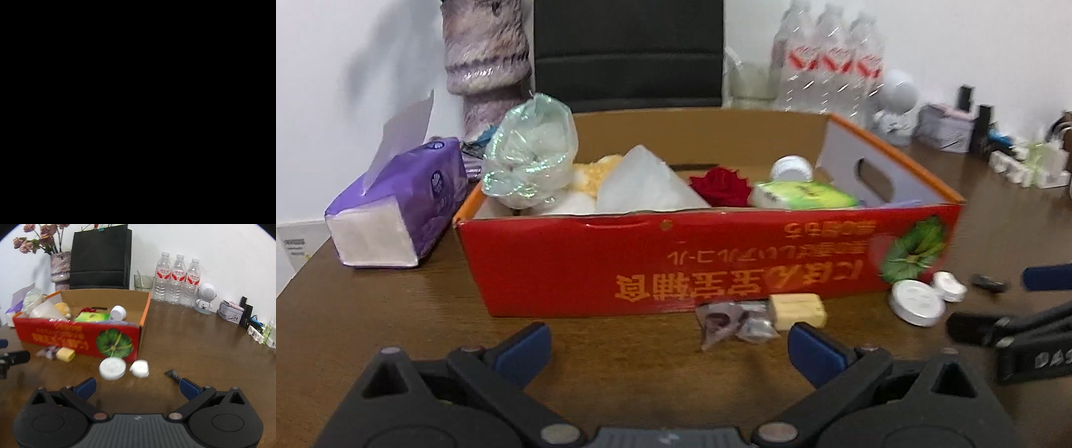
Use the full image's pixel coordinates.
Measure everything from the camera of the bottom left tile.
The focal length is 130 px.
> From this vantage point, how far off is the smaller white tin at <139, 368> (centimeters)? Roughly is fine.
20
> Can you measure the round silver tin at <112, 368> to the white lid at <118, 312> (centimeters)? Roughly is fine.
17
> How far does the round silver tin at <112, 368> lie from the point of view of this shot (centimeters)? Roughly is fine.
19
